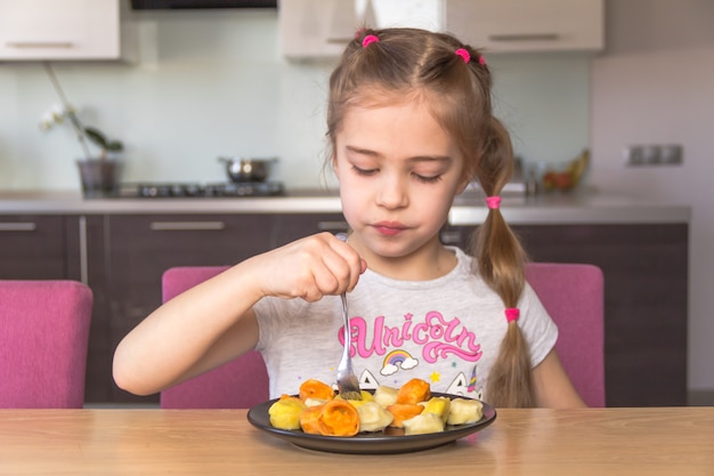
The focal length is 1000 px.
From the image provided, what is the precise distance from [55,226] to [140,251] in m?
0.28

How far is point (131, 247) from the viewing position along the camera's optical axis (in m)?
3.18

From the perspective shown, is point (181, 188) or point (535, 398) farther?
point (181, 188)

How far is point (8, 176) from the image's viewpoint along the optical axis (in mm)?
3744

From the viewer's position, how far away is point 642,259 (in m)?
2.97

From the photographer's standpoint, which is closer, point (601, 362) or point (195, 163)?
point (601, 362)

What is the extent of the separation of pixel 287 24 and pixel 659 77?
1363mm

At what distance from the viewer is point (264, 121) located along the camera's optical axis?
3.71 meters

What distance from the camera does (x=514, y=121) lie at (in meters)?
3.53

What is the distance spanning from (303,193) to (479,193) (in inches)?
24.5

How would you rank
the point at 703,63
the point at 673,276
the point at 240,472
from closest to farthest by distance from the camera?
the point at 240,472
the point at 673,276
the point at 703,63

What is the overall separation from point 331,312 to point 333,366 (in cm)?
8

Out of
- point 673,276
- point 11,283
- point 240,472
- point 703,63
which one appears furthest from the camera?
point 703,63

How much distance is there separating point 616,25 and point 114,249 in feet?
6.32

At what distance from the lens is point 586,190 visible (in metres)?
3.65

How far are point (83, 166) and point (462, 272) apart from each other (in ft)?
7.87

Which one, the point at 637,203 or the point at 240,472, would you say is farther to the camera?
the point at 637,203

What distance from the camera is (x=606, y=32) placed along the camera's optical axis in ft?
11.8

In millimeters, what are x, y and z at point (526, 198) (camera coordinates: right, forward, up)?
(561, 3305, 132)

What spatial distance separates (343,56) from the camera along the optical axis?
139 centimetres

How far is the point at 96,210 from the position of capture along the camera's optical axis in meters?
3.16

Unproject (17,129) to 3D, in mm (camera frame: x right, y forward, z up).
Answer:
(-1263, 3711, 403)

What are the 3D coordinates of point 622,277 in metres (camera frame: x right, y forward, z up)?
(0.79, 2.98, -0.12)
